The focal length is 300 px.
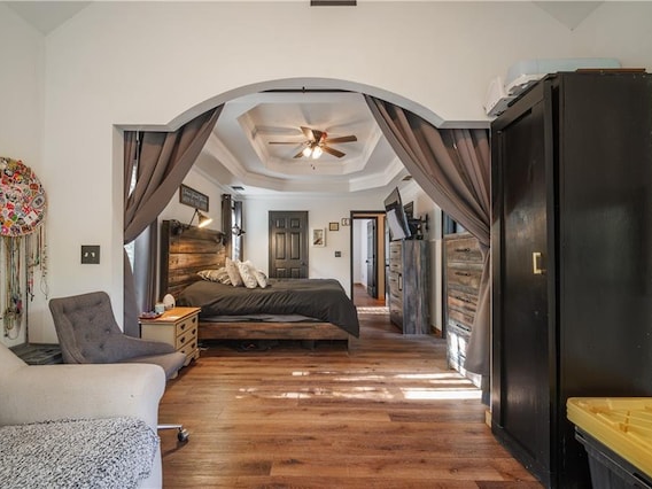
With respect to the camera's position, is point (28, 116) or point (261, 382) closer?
point (28, 116)

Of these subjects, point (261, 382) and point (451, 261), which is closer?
point (261, 382)

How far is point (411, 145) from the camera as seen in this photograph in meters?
2.12

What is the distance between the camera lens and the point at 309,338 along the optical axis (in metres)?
3.53

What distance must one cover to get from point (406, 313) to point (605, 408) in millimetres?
3133

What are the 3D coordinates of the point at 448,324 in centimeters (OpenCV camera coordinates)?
(130, 86, 335)

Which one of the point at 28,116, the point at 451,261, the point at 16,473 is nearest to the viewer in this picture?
the point at 16,473

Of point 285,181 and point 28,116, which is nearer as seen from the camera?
point 28,116

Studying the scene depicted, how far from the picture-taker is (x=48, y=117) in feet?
6.17

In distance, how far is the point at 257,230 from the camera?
666cm

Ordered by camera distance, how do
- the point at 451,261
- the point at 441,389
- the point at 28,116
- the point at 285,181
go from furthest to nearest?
the point at 285,181 → the point at 451,261 → the point at 441,389 → the point at 28,116

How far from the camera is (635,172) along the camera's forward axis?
1.47 meters

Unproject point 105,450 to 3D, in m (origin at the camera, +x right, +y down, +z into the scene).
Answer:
(-0.76, 0.71, 1.01)

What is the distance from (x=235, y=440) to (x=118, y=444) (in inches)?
38.0

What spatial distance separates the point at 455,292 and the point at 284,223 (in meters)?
4.18

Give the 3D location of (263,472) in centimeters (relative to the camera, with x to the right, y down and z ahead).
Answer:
(-34, 120, 159)

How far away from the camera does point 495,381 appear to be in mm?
1899

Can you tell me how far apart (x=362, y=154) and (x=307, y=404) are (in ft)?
12.6

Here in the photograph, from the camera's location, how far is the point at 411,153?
2.10 m

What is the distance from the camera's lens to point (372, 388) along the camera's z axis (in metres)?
2.59

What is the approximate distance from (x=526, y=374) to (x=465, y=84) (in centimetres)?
174

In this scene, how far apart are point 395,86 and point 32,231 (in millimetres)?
2399

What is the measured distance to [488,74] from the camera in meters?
1.99
